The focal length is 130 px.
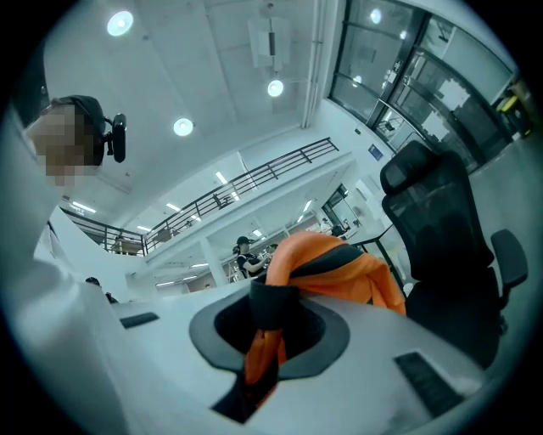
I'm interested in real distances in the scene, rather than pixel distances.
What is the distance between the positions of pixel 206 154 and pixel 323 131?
402.4 cm

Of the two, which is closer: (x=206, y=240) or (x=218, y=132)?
(x=206, y=240)

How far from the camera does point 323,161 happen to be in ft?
10.612

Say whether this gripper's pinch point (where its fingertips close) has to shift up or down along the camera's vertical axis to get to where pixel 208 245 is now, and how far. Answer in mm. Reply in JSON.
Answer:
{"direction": "down", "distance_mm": 625}

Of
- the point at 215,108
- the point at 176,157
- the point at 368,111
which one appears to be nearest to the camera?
the point at 368,111

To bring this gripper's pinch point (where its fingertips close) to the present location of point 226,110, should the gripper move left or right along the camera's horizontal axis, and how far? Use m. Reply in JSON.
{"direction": "left", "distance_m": 1.428}

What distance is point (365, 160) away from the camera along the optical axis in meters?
2.980

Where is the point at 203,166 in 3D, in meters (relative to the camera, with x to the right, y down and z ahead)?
(-2.240, -1.613, 3.736)

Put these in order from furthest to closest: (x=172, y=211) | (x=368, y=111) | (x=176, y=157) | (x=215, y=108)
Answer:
(x=172, y=211) > (x=176, y=157) > (x=215, y=108) > (x=368, y=111)

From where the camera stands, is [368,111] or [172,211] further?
[172,211]

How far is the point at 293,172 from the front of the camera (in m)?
3.203

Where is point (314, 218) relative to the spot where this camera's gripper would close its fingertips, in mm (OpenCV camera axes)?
(2138, 58, 6200)

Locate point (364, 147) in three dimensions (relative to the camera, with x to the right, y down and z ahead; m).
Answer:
(2.493, -1.870, 2.790)

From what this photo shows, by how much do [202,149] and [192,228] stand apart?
2687 mm

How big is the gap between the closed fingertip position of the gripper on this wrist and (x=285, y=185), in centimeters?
314.6

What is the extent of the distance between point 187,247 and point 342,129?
17.663 ft

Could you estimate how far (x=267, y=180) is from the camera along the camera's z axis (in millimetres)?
3394

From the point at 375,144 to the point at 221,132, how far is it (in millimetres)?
4703

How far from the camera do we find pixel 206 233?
2.911 m

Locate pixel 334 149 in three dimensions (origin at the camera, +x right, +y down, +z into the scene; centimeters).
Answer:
(199.7, -212.8, 360.3)

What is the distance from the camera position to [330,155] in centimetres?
328.9

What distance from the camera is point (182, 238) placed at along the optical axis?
2851 mm

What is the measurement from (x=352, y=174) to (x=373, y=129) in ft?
5.104

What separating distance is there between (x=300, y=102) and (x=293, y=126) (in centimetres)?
95.5

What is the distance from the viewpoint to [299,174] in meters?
3.126

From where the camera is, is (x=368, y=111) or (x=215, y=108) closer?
(x=368, y=111)

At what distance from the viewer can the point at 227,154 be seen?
380.9cm
